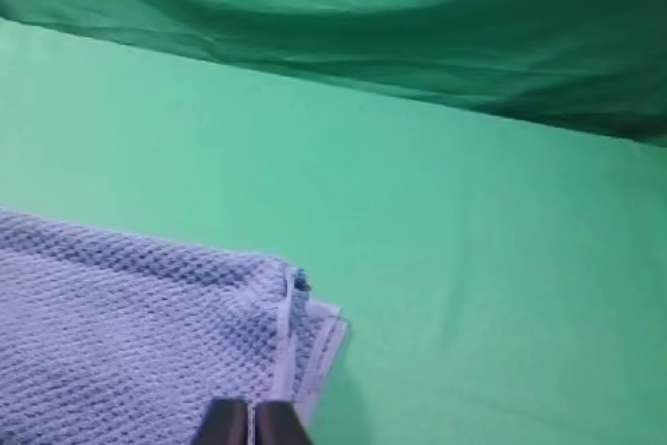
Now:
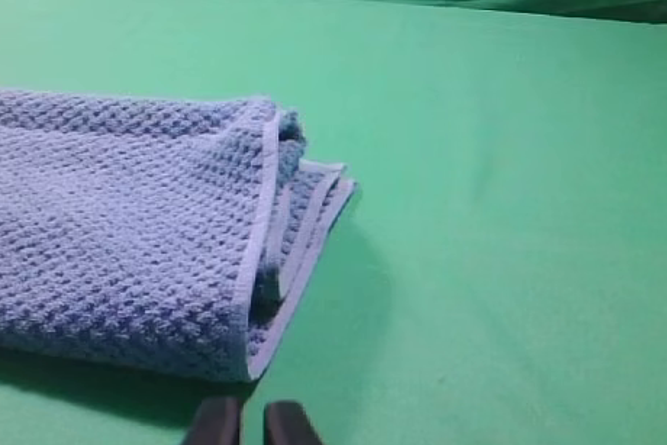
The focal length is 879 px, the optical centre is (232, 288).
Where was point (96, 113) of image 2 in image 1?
[142, 256]
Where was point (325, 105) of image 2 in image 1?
[328, 230]
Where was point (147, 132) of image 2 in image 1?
[183, 278]
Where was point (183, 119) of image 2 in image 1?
[212, 270]
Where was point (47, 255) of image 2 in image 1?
[114, 413]
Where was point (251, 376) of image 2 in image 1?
out of view
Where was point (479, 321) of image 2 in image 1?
out of view
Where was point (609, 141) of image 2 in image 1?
[555, 285]
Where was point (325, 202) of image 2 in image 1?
[324, 348]
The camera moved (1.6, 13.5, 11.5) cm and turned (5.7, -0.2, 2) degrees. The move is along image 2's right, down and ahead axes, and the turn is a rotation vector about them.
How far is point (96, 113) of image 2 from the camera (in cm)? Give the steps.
Match in image 1: (142, 256)
Lens distortion: small
With the camera's turn undone = (142, 256) rotated by (-5.7, 0.2, -2) degrees = (145, 347)
Disparity in y = 347 - 113 = 234 px
Pixels from centre = 347 - 288 = 59 px
Depth = (focal length * move down - pixels from centre * move ahead) / disparity = (879 * 13.5 - 59 * 11.5) / 234 = (11866.5 - 678.5) / 234 = 11188 / 234 = 47.8 cm
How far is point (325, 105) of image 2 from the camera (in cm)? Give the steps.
Match in image 1: (328, 230)
Lens distortion: small
With the camera's turn undone = (328, 230) rotated by (-5.7, 0.2, -2) degrees = (330, 314)
Disparity in y = 314 - 105 = 209 px
Pixels from centre = 314 - 288 = 26 px
Depth = (focal length * move down - pixels from centre * move ahead) / disparity = (879 * 13.5 - 26 * 11.5) / 209 = (11866.5 - 299) / 209 = 11567.5 / 209 = 55.3 cm
